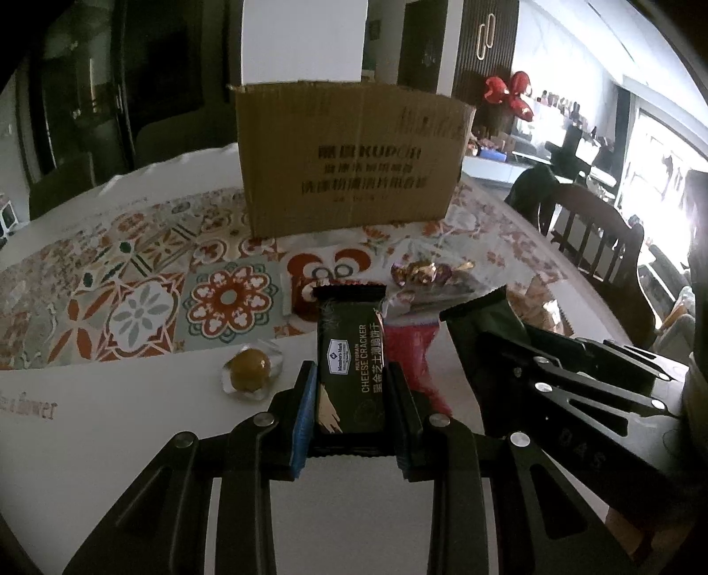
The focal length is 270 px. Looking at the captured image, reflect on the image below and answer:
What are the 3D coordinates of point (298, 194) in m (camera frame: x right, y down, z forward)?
(-0.048, -0.098, 0.234)

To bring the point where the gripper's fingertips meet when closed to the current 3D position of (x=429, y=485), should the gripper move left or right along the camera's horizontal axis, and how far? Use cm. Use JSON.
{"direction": "right", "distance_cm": 4.4}

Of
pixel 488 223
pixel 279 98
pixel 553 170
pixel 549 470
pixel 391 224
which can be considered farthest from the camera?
pixel 553 170

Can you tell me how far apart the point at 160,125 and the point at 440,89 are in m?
2.474

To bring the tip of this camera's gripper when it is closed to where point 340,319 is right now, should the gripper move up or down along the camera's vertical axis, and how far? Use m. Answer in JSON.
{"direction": "up", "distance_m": 0.025}

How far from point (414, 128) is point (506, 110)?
263.8 cm

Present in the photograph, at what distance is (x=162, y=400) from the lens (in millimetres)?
140

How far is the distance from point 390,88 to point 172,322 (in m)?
0.264

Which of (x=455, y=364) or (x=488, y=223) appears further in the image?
(x=488, y=223)

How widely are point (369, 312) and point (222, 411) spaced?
0.107 metres

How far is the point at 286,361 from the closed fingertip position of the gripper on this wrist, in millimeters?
59

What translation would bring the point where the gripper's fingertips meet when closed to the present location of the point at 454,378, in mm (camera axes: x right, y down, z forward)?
(71, 18, 40)

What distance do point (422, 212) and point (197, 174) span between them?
1.327ft

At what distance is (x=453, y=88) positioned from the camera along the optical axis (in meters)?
1.736

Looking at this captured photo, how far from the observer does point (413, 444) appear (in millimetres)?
71

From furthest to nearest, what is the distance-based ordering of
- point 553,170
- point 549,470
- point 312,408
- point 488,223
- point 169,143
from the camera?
point 553,170 → point 169,143 → point 488,223 → point 312,408 → point 549,470

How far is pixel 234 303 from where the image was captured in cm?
20.3

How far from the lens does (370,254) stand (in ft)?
0.834

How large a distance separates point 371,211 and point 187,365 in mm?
224

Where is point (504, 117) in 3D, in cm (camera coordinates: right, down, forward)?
(144.6, -172.9, 182.6)

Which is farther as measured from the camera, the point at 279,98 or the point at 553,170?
the point at 553,170

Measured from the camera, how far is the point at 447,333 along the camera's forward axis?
0.197 m

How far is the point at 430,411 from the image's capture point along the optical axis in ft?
0.282

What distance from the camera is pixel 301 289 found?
19.2cm

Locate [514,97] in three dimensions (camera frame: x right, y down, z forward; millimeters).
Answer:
(1499, -1863, 1613)

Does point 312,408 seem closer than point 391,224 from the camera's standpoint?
Yes

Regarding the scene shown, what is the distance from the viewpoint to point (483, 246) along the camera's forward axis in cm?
28.5
